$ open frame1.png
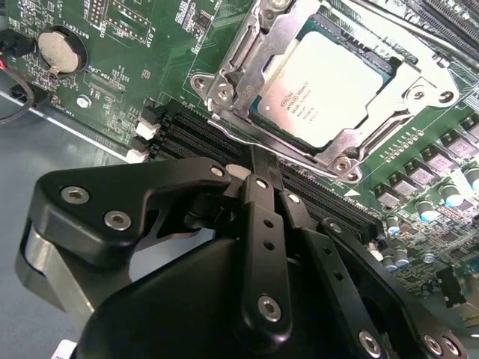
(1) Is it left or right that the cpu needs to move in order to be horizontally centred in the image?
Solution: left
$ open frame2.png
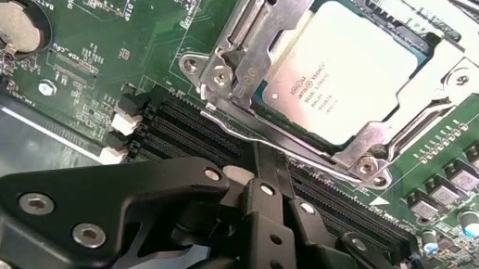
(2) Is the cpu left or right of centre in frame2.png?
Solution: right
